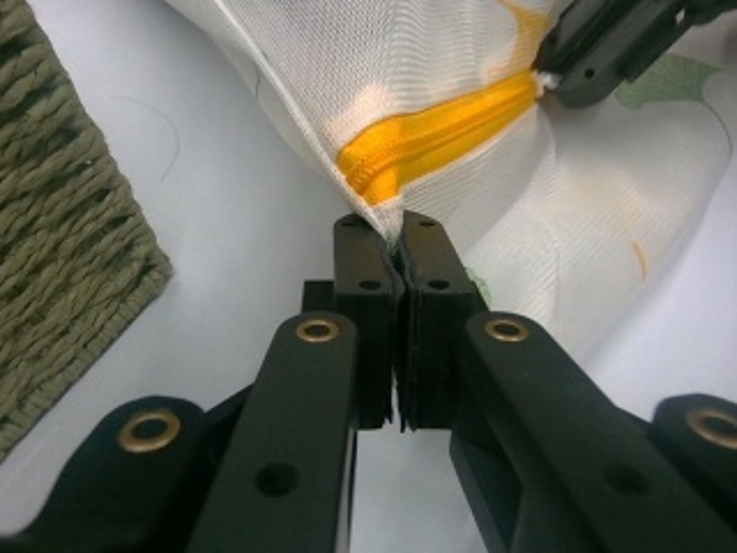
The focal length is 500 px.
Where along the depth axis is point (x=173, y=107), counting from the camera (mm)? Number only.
209
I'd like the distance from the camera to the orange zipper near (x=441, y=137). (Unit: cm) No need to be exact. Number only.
14
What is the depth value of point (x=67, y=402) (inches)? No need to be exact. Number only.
5
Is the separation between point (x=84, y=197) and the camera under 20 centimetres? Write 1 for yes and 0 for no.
1
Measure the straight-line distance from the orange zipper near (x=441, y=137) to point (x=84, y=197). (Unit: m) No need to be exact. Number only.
0.09
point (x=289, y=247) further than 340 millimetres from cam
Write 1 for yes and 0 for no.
0
